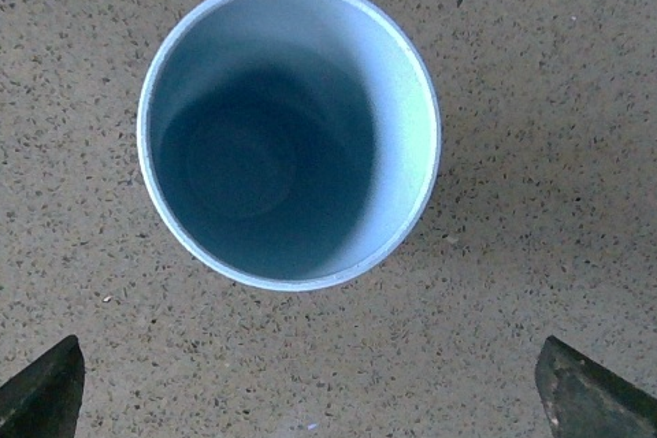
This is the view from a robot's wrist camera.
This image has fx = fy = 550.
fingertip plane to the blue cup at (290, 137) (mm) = 157
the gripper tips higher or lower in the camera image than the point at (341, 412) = higher
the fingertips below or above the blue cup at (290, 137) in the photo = below
